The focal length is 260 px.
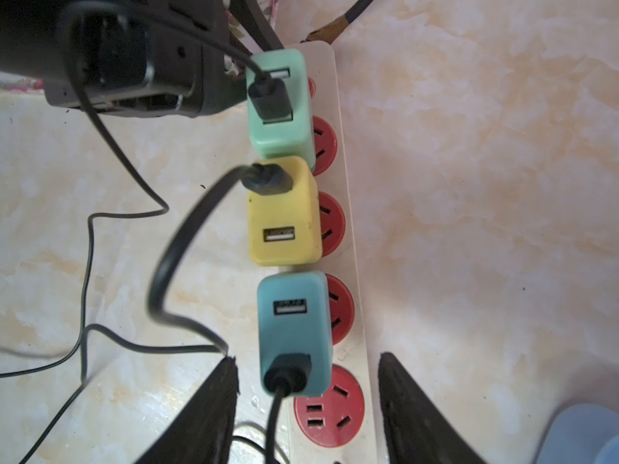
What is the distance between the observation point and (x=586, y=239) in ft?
0.552

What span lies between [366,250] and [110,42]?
156mm

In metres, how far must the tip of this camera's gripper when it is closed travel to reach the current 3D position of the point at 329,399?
0.056

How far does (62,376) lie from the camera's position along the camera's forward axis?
18.5cm

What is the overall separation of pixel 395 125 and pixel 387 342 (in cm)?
13.9

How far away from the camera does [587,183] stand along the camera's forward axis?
172 mm

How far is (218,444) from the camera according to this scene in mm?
81

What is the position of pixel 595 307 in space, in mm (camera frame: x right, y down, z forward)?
(176, 44, 164)

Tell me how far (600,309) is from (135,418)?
0.305m

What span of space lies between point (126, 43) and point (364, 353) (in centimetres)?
15.6

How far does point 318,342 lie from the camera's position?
0.316 ft

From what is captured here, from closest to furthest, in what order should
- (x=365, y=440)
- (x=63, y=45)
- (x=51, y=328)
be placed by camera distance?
1. (x=63, y=45)
2. (x=365, y=440)
3. (x=51, y=328)

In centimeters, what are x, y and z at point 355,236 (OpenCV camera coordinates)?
(3.1, 0.2, 17.9)

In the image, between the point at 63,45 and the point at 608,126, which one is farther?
the point at 608,126

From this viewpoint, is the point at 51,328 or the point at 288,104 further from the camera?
the point at 51,328

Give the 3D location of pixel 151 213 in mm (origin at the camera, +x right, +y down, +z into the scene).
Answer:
(-118, -13, 193)

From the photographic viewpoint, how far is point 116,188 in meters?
0.198

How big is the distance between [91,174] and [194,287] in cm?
12.0

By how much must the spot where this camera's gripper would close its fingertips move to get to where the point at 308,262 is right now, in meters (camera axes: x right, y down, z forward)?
(0.000, -0.037, 0.007)

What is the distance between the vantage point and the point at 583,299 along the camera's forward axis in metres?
0.165

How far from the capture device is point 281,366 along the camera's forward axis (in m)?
0.086

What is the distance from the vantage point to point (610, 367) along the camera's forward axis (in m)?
0.159

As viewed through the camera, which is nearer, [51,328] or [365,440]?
[365,440]

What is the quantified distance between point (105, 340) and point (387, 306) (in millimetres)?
197

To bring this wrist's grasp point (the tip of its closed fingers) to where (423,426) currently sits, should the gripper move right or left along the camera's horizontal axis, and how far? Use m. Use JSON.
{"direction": "right", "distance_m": 0.029}

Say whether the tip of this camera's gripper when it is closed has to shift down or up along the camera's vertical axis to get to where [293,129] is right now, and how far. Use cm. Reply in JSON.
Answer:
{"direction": "up", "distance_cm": 8.7}

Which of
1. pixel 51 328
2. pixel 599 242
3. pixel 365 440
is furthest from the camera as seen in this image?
pixel 51 328
